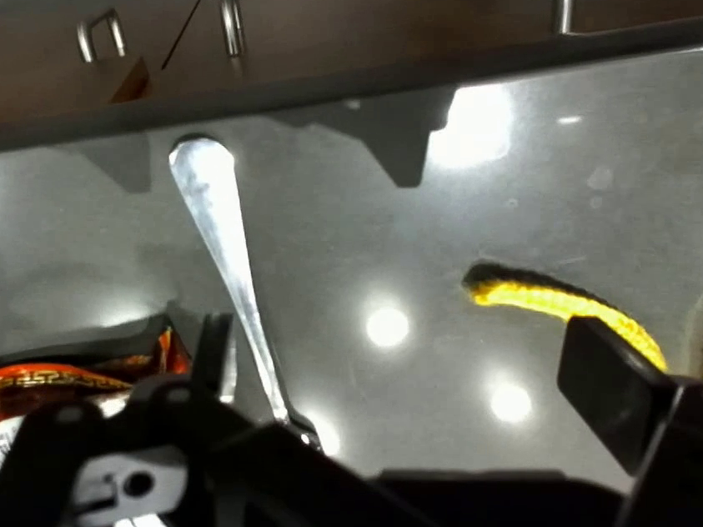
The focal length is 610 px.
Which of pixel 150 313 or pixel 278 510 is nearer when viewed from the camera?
pixel 278 510

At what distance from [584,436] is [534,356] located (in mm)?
58

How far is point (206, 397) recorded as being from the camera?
0.369 feet

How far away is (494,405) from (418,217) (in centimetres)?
10.4

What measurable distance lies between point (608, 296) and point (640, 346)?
0.03 m

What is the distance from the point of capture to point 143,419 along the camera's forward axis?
0.353 feet

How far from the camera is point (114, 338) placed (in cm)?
24.2

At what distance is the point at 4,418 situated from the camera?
0.701 feet

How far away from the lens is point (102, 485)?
0.333ft

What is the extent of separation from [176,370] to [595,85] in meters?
0.18

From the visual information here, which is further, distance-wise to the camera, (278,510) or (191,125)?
(191,125)

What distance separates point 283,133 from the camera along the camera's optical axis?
0.21 metres

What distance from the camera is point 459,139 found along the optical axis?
21.8 cm

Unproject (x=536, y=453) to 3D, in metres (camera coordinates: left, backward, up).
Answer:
(-0.087, -0.301, -0.091)

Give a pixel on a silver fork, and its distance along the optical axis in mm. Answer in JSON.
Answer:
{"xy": [228, 232], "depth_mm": 222}

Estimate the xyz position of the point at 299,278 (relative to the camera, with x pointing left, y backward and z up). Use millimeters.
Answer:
(20, -238, -6)

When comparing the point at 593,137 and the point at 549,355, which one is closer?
the point at 593,137

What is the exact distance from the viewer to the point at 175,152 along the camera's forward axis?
0.21m
